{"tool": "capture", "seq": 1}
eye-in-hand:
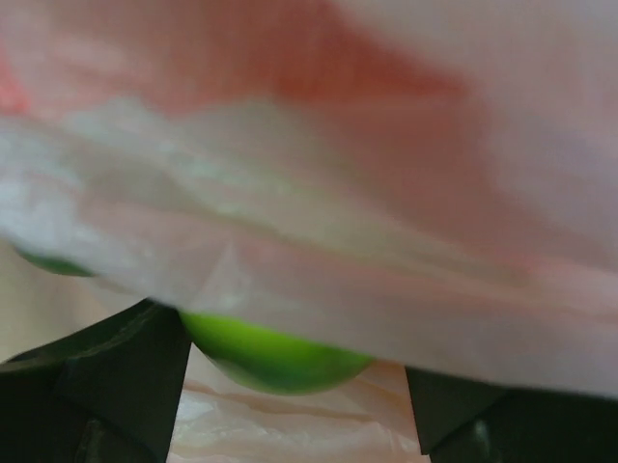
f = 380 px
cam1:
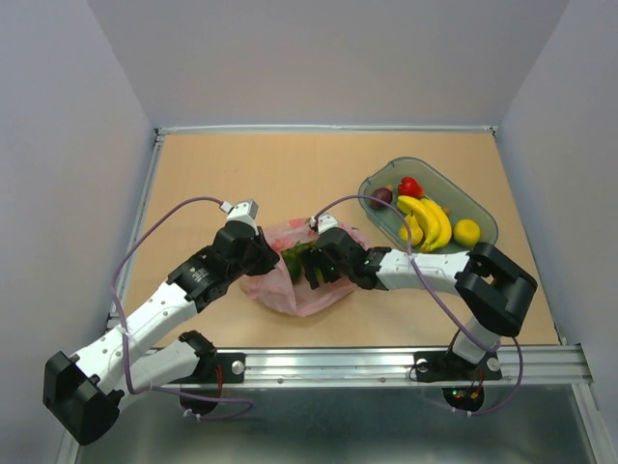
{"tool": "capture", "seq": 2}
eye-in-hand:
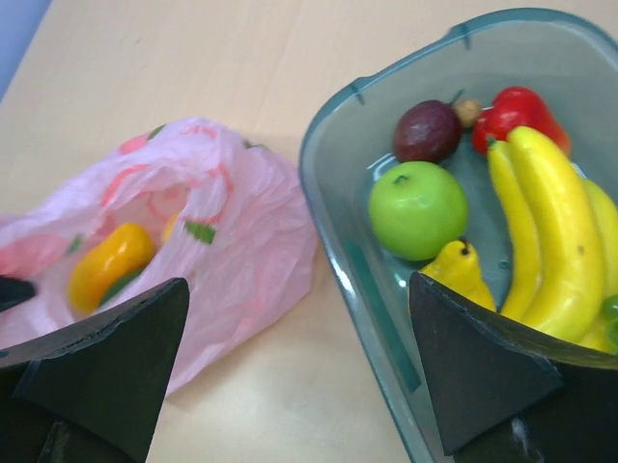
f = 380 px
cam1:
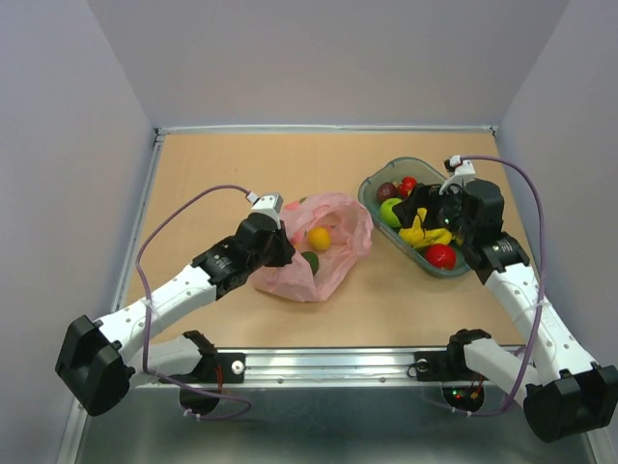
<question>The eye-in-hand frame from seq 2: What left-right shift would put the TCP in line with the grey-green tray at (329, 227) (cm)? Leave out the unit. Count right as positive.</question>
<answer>2.0</answer>
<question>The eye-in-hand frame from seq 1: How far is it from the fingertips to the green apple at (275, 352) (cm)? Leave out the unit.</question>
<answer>4.6</answer>
